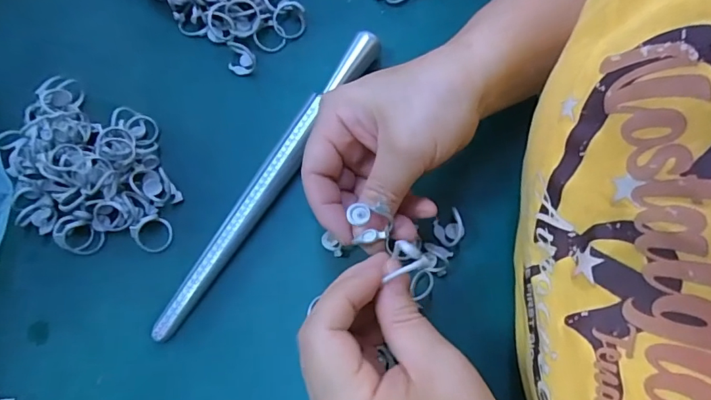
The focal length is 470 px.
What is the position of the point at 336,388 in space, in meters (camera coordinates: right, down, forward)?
(-0.007, 0.069, 0.172)

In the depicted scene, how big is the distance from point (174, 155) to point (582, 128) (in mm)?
254

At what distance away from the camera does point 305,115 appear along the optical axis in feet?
1.016

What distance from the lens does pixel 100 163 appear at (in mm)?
292

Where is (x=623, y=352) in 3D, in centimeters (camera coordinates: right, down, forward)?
(9.2, 5.2, 16.0)

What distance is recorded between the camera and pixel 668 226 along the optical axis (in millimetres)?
158

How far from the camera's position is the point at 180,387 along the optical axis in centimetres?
27.4

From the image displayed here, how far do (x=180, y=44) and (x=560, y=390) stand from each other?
33.8 cm

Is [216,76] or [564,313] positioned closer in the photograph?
[564,313]

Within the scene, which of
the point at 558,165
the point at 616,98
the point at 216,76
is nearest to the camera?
the point at 616,98

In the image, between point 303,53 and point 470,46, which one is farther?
point 303,53

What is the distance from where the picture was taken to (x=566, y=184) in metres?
0.200

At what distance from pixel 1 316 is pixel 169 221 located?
0.371ft

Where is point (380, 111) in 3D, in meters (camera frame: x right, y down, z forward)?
(0.012, -0.043, 0.226)

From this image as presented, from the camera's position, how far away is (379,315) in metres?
0.208

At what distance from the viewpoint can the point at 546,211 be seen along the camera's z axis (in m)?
0.212

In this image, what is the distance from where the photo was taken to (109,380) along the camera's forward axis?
10.87 inches

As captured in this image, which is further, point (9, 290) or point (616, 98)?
point (9, 290)

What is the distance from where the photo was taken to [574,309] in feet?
0.597

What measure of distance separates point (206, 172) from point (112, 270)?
86 millimetres

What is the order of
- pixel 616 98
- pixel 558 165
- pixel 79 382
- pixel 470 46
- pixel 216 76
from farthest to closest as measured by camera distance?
pixel 216 76, pixel 79 382, pixel 470 46, pixel 558 165, pixel 616 98

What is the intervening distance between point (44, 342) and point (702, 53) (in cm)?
35.7

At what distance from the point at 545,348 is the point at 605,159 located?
81 millimetres
